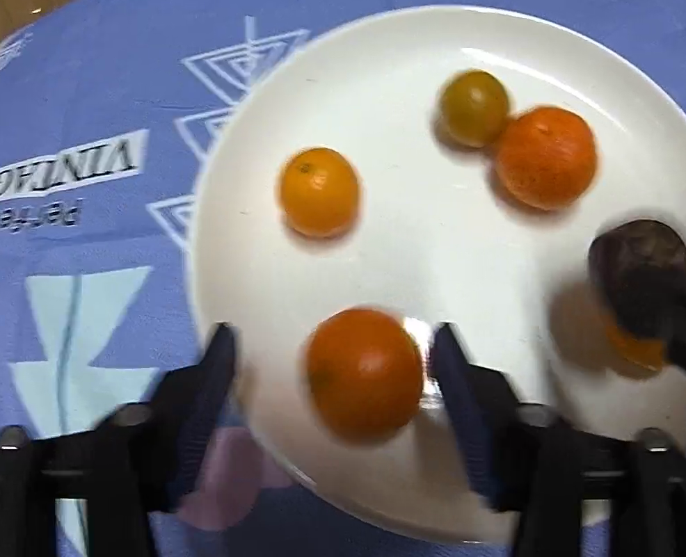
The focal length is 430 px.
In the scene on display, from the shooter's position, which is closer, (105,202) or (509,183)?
(509,183)

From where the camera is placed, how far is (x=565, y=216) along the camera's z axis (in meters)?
0.18

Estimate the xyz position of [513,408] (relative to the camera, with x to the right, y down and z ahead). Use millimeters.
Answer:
(35, 28, 81)

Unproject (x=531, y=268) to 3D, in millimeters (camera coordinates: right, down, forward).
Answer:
(82, -3, 174)

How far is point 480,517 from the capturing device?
12.5cm

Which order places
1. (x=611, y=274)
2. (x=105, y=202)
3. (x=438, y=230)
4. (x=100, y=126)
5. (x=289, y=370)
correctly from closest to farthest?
(x=611, y=274) → (x=289, y=370) → (x=438, y=230) → (x=105, y=202) → (x=100, y=126)

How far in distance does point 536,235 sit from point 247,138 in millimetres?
139

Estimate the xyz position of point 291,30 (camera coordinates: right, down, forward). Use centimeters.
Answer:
(-3.5, -16.6, 25.3)

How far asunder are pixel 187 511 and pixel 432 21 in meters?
0.27

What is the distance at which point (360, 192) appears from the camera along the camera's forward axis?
17.3cm

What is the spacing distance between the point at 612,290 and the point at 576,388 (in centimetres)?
6.6

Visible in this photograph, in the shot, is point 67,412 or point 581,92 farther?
point 581,92

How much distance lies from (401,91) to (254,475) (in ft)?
0.65

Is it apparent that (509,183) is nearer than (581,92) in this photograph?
Yes

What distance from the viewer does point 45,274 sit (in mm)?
202

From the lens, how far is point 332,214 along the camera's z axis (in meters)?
0.17

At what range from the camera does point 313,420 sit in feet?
0.49

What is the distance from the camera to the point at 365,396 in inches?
4.47

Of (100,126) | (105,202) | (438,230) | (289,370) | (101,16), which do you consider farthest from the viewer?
(101,16)

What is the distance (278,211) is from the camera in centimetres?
18.9

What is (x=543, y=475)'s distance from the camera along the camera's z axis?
6.2cm

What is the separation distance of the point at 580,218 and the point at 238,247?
0.511 feet

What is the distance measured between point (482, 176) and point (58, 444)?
0.19m
